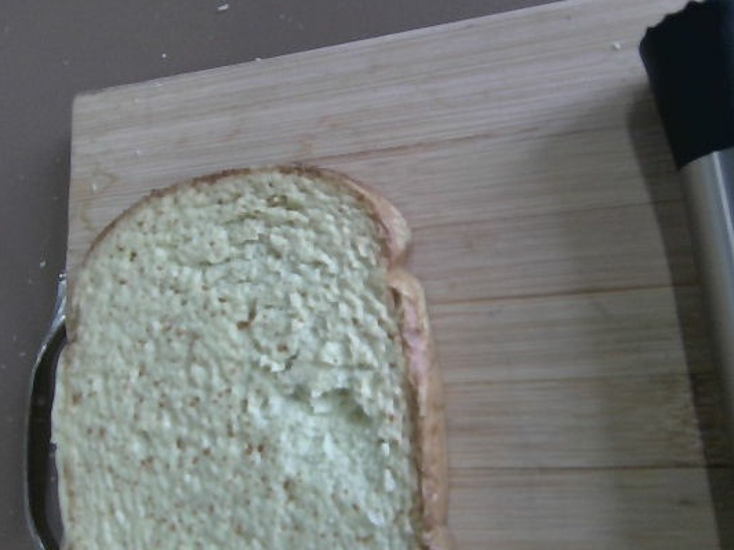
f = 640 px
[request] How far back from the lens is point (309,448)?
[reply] 167 millimeters
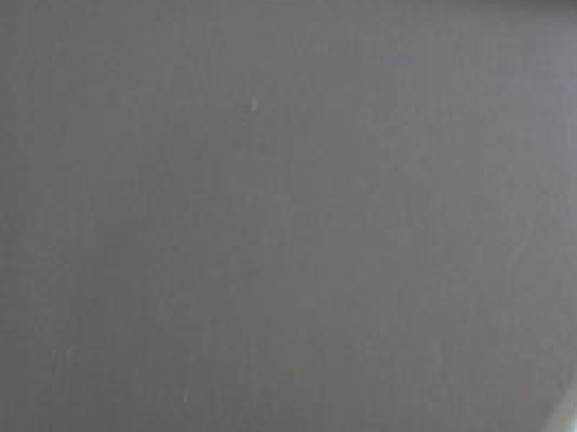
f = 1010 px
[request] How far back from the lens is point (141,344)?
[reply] 227 millimeters
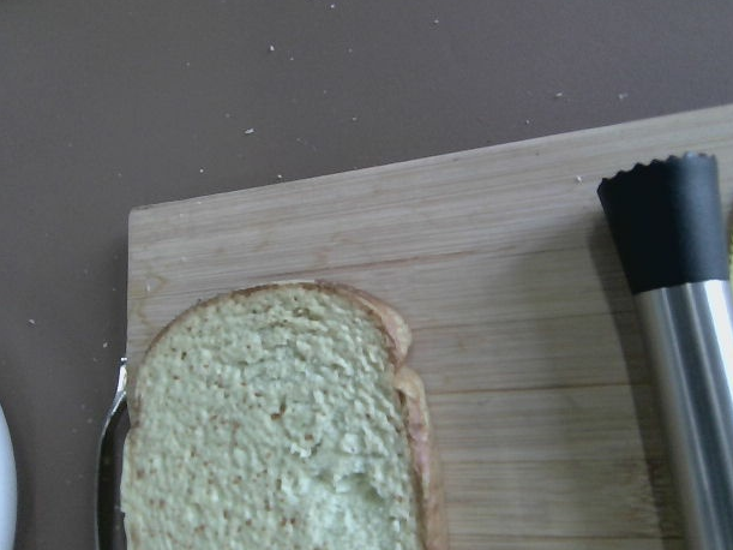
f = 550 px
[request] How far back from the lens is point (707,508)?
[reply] 149 millimeters
